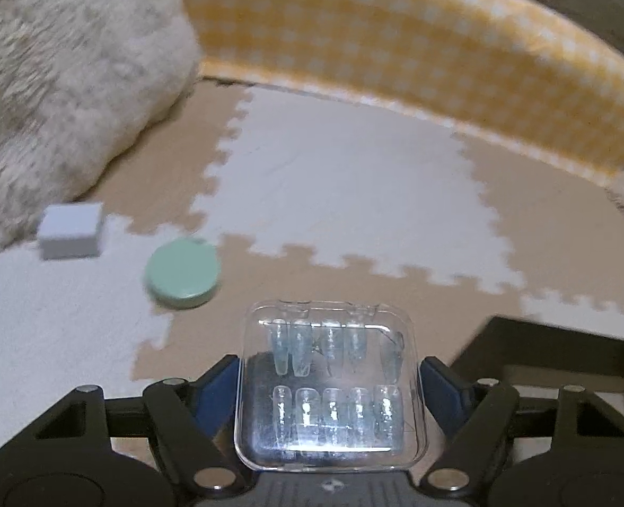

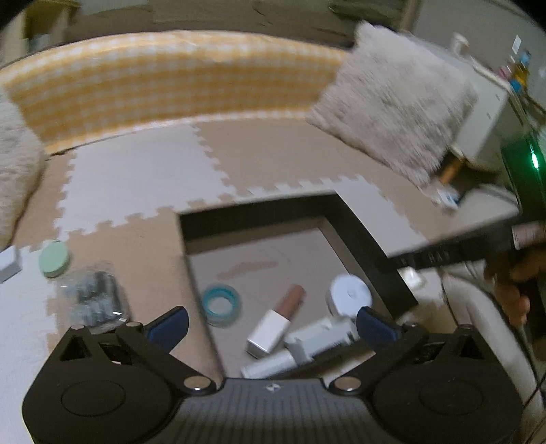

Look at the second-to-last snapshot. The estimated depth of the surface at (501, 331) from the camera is 8 inches.
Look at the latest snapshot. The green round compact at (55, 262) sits 9 inches from the camera.
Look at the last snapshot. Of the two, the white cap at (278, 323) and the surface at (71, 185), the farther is the surface at (71, 185).
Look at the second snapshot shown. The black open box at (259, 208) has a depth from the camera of 11 inches.
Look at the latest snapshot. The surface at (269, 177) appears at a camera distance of 17 inches.
